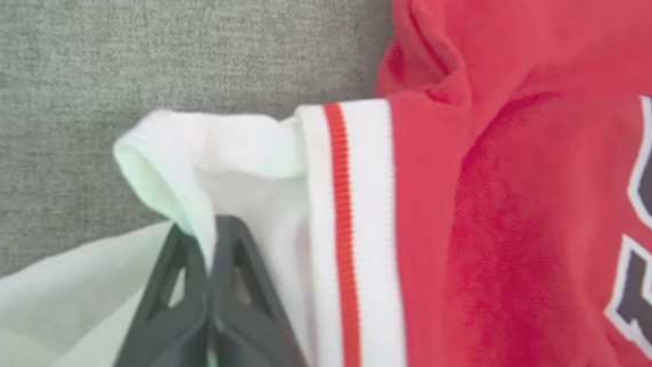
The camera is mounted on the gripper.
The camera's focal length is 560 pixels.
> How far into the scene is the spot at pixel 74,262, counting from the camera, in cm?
The depth is 10.1 cm.
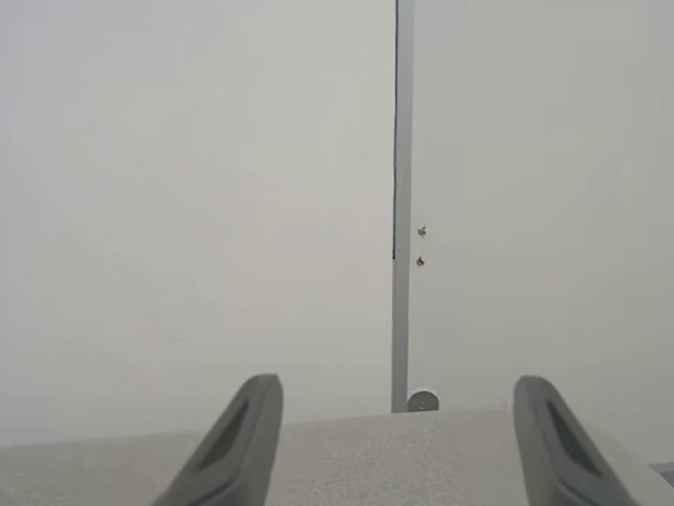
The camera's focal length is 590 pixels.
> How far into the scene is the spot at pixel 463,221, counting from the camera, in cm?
The depth is 68.4 cm.
